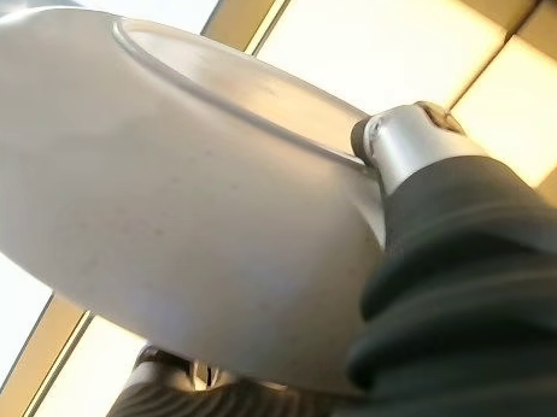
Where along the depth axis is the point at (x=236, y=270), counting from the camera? In camera coordinates, the point at (x=236, y=270) has a depth of 7.5 cm.
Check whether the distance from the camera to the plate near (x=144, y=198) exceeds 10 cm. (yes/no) No
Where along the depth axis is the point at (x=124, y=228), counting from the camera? As far as I can tell, the point at (x=124, y=228) is 7.5 cm from the camera.
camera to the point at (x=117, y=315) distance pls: From where the picture was taken, the point at (x=117, y=315) is about 7.5 cm away.
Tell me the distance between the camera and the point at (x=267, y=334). The depth at the point at (x=267, y=334) is 7.5 cm.
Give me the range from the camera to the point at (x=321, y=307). In this image, the depth of the point at (x=321, y=307) is roughly 7.6 cm.
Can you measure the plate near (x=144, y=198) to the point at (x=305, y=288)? In the real scene, the plate near (x=144, y=198) and the point at (x=305, y=288) are separated by 3.8 cm, point to point.
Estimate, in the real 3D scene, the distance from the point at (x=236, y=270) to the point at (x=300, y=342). The point at (x=236, y=270) and the point at (x=300, y=342) are 1.9 cm apart.
